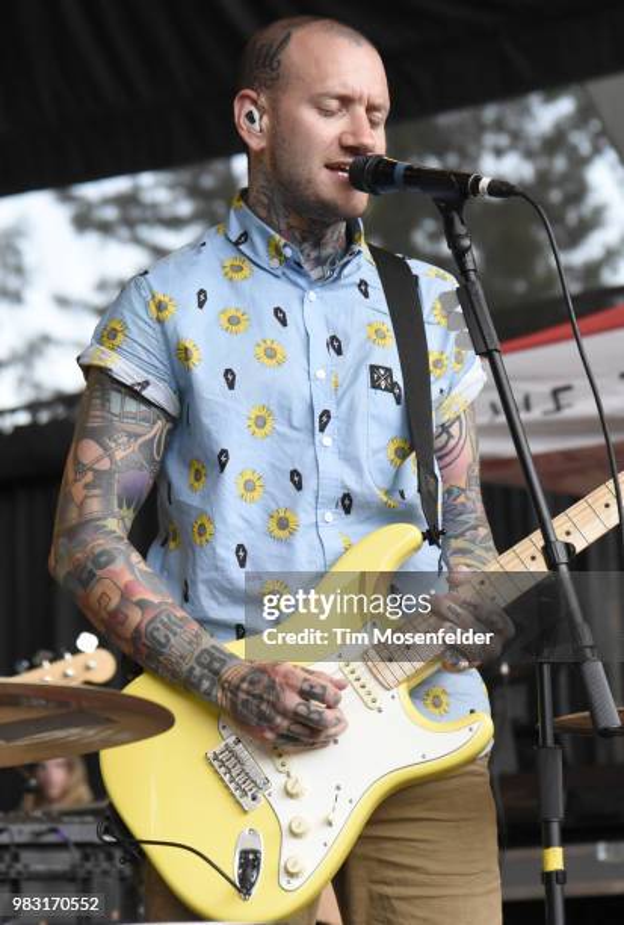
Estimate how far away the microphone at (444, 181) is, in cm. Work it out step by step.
Edge pixels: (348, 175), (516, 186)
Physical size across the line of sight ≈ 24.2 cm
Size in pixels = √((516 - 348)² + (186 - 175)²) = 168 px
Focal length ≈ 1650 px
Distance from the camera = focal length · physical size / size in pixels = 1650 · 24.2 / 168 = 237.7 cm
